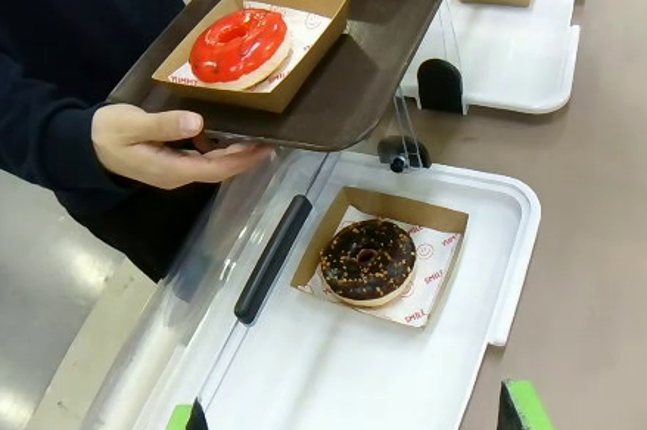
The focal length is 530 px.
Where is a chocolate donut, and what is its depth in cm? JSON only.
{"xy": [367, 262], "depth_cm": 51.1}
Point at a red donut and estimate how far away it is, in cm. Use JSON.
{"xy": [243, 46], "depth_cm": 40.8}
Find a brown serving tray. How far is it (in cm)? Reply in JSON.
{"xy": [342, 102], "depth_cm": 39.4}
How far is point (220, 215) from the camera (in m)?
0.572
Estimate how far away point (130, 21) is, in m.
0.602
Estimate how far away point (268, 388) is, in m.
0.492
